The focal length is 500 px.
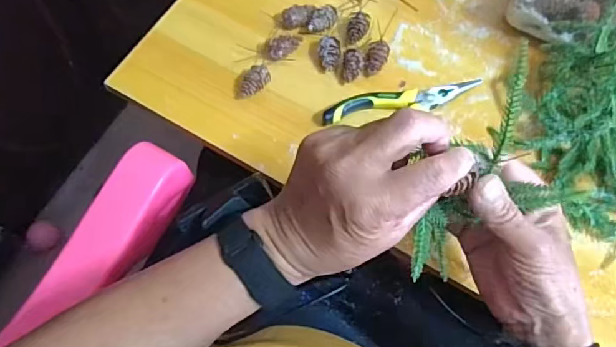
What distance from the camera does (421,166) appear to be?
28.0cm

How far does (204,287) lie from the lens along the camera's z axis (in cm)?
31.5

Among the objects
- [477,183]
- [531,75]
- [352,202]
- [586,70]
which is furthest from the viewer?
[531,75]

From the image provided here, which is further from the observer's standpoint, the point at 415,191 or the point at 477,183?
the point at 477,183

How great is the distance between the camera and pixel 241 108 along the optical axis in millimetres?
479

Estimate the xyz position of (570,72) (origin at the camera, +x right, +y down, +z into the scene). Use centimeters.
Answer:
(24.2, -9.3, 46.0)

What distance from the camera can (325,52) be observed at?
0.490m

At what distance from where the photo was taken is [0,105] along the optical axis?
2.394 feet

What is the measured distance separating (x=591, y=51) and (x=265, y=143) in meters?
0.303

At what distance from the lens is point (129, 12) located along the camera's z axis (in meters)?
0.887

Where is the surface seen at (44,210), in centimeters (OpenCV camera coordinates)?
(-46.4, 6.5, 87.9)

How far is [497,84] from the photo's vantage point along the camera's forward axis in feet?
1.655

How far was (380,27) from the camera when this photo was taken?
1.706ft

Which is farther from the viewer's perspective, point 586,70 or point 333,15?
point 333,15

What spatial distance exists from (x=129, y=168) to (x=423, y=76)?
0.978 ft

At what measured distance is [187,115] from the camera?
46.7cm

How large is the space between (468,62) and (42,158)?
2.275ft

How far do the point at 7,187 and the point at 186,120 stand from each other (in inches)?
19.33

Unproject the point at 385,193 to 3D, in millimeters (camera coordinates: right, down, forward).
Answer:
(43, 11, 277)

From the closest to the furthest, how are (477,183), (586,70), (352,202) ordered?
(352,202), (477,183), (586,70)

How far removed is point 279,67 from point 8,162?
0.529 metres

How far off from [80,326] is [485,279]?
0.915 ft

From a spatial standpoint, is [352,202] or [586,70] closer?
[352,202]
